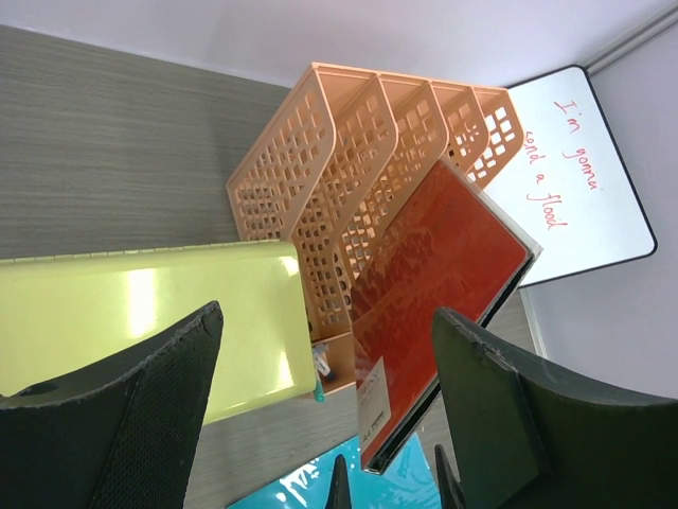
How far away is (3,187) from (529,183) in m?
0.853

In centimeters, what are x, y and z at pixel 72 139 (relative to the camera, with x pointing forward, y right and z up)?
(51.9, -33.7, 14.8)

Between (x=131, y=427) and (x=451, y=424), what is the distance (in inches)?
3.42

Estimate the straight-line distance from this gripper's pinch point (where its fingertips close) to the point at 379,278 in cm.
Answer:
36.2

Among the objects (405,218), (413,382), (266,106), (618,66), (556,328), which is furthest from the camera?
(556,328)

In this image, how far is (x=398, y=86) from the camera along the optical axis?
47.5cm

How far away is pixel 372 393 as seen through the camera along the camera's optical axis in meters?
0.416

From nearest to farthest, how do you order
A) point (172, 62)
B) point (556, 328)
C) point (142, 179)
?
point (142, 179)
point (172, 62)
point (556, 328)

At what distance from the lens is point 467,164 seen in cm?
55.1

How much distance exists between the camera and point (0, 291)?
0.282 meters

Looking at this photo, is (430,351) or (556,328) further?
(556,328)

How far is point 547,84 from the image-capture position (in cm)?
85.7

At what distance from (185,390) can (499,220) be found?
276mm

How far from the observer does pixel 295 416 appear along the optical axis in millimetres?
566

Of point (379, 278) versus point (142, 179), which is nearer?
point (379, 278)

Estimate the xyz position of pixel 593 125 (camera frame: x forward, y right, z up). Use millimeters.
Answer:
(819, 505, 261)

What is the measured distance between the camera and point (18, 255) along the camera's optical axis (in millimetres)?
454

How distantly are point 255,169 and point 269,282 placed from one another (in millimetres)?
200

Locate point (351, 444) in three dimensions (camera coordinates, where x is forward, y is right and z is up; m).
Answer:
(0.594, 0.016, -0.269)

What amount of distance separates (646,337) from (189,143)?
900 mm

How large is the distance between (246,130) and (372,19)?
0.840 feet

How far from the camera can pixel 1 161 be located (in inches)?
18.60

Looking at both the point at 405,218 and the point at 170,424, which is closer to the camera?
the point at 170,424

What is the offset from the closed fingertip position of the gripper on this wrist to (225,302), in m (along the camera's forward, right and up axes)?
(0.211, -0.096, -0.021)

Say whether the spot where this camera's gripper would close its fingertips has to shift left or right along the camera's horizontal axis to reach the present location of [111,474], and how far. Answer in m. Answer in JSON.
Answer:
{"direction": "left", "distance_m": 0.036}

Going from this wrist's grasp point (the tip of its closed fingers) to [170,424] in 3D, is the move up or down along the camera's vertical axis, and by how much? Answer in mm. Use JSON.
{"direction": "down", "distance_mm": 21}

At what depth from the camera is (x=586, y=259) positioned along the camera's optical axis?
0.787 meters
